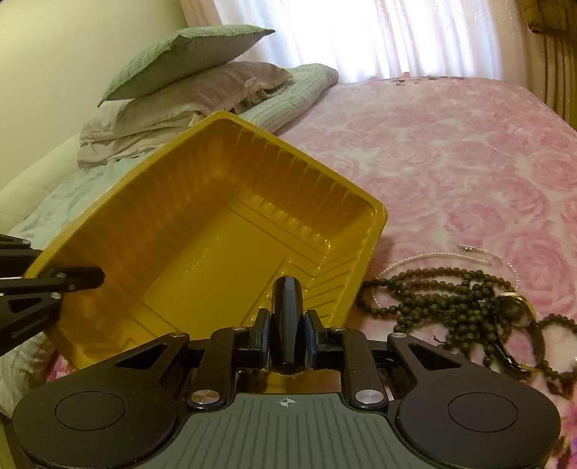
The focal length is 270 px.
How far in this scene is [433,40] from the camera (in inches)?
46.44

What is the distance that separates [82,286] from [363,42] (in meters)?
1.85

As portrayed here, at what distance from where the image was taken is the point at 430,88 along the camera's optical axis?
80.1 cm

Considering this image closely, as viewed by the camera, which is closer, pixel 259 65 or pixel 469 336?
pixel 469 336

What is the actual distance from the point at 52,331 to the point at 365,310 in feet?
0.78

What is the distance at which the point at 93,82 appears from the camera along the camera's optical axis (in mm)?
1275

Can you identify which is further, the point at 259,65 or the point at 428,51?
the point at 428,51

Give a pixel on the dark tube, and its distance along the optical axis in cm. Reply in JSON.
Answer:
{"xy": [286, 311], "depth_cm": 11.8}

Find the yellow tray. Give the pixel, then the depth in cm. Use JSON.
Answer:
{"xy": [220, 199], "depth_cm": 28.8}

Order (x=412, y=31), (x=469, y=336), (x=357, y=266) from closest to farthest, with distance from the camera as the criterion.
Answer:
(x=469, y=336)
(x=357, y=266)
(x=412, y=31)

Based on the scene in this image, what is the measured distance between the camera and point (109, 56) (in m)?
1.31

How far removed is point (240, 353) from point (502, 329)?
0.20m

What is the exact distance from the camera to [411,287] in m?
0.22

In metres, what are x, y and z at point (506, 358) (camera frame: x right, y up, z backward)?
(0.152, -0.083, -0.134)

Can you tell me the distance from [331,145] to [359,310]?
16.27 inches

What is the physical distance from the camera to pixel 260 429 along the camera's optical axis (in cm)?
4.5

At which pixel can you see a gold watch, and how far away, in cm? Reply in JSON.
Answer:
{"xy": [515, 308], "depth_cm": 15.8}

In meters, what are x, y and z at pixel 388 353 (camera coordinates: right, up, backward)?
(0.032, -0.038, -0.079)

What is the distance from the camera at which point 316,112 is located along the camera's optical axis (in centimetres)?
82.0

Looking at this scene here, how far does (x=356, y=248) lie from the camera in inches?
9.33

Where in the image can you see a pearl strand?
(438, 254)

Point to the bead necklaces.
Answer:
(448,304)
